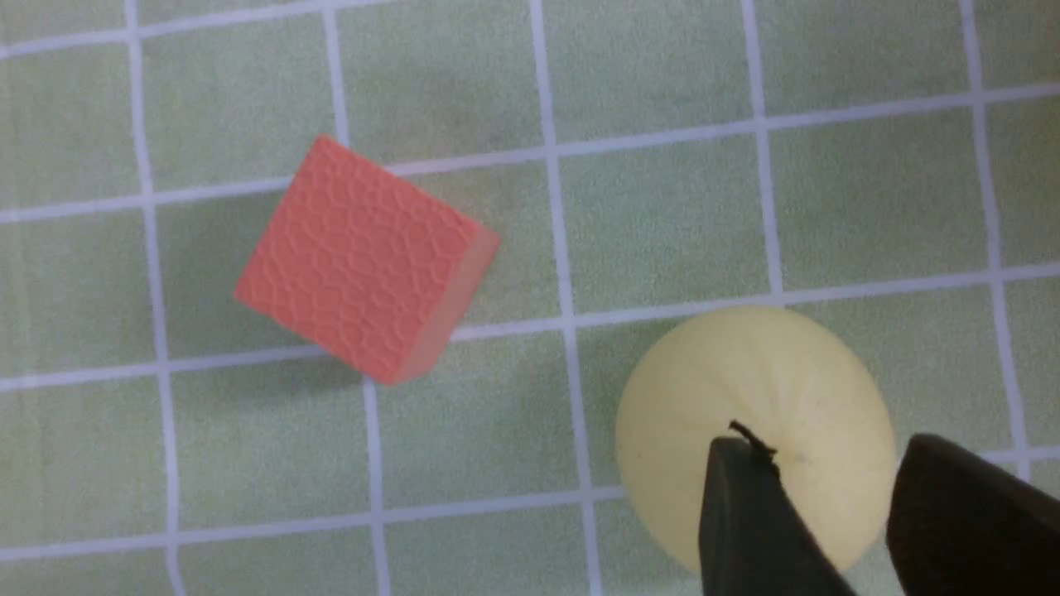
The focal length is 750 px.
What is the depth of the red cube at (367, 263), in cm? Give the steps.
Physical size ≈ 3.5 cm
Endpoints: (321, 346), (413, 185)
Size in the image = √((413 − 321)² + (346 − 185)²) = 185 px
Distance = focal length × physical size ÷ size in the image = 750 × 3.5 ÷ 185 = 14.2 cm
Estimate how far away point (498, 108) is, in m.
0.175
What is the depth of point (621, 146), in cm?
17.3
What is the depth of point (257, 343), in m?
0.177
